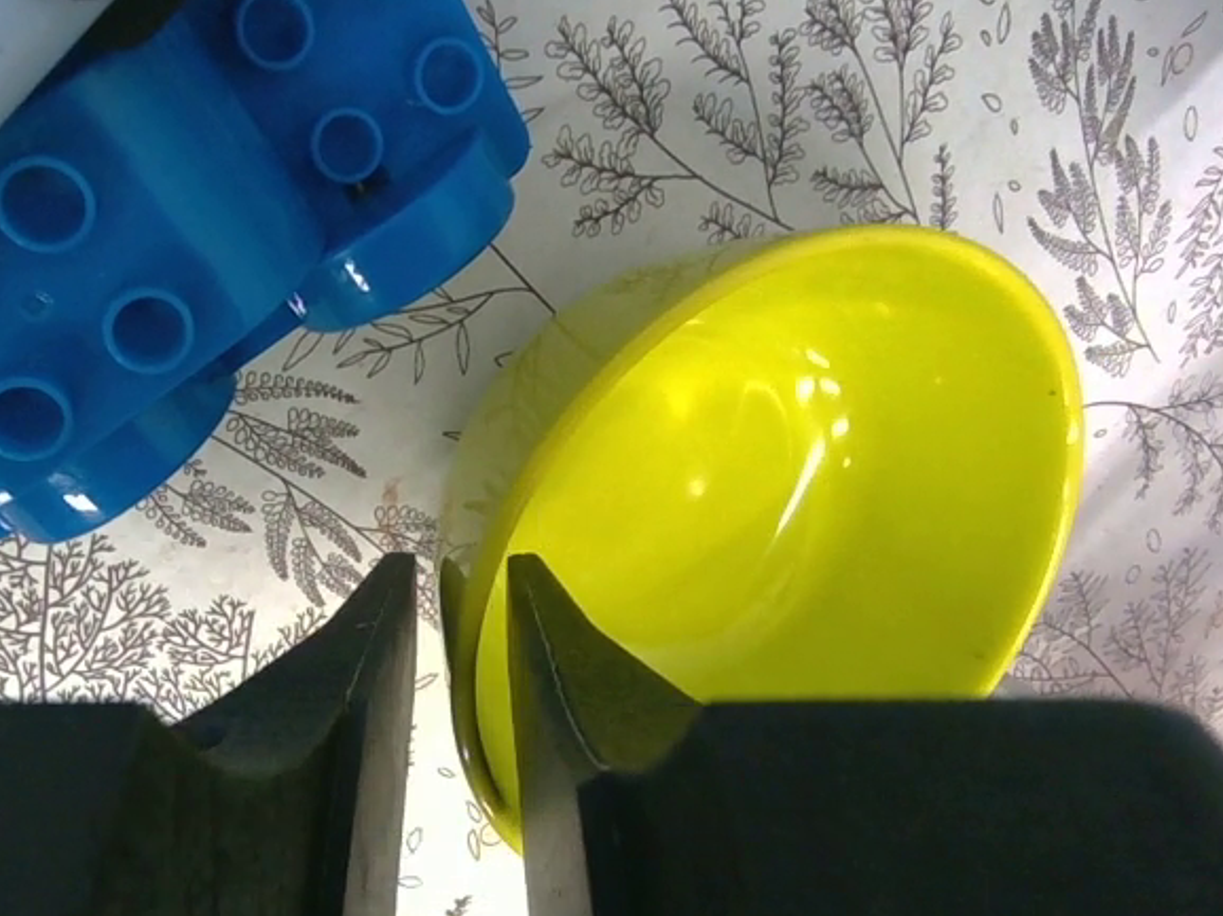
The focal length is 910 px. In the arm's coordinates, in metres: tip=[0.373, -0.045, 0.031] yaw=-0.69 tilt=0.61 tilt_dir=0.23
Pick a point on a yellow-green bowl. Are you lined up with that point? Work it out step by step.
Yellow-green bowl: pixel (775, 436)
Spot straight below the gripper: (429, 516)
Error right in the picture ≈ 0.068 m
Error up in the picture ≈ 0.009 m
Picture right, in the arm's axes = (cos(yaw), sin(yaw)) = (cos(-0.69), sin(-0.69)) = (0.771, -0.637)
Picture up, in the arm's axes = (-sin(yaw), cos(yaw)) = (0.637, 0.771)
Move = error right · picture right + error up · picture up = 0.068 · (0.771, -0.637) + 0.009 · (0.637, 0.771) = (0.058, -0.036) m
Target = tip + move = (0.373, -0.045) + (0.058, -0.036) = (0.431, -0.081) m
Distance to move = √(0.058² + (-0.036)²) = 0.068 m
Lined up (within 0.02 m)? 0.068 ≥ 0.02, so no
